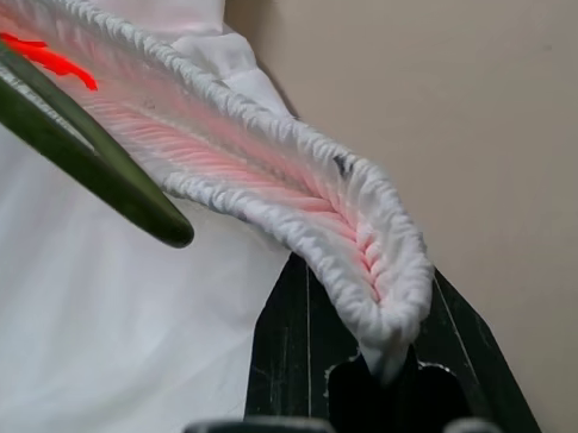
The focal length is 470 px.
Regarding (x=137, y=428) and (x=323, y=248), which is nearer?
(x=323, y=248)

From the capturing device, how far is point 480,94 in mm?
203

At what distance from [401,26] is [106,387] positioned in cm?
21.2

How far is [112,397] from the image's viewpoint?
17.6 centimetres

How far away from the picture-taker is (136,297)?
0.191 m

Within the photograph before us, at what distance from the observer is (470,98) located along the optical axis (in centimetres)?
20.4

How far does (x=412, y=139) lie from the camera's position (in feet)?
0.656

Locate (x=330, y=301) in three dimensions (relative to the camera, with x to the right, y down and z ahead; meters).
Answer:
(0.006, 0.012, 0.066)

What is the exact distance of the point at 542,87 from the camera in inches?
7.82

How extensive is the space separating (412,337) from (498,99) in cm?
17.1

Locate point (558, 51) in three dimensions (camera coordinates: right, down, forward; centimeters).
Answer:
(12.3, -7.6, 20.7)

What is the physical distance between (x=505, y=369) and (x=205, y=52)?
179 millimetres

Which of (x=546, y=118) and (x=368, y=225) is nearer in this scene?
(x=368, y=225)

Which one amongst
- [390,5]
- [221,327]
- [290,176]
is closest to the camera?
[290,176]

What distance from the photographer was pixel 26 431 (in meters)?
0.178

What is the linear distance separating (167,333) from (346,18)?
0.184 metres

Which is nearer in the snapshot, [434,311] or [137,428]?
[434,311]

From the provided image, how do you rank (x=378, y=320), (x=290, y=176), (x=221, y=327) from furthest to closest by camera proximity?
(x=221, y=327)
(x=290, y=176)
(x=378, y=320)

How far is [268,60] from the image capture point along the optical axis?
0.825 ft

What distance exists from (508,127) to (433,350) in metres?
0.161

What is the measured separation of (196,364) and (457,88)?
0.522ft

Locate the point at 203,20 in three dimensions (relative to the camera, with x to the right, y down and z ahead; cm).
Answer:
(-3.8, -8.8, 21.2)

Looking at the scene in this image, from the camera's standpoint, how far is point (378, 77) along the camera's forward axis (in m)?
0.222
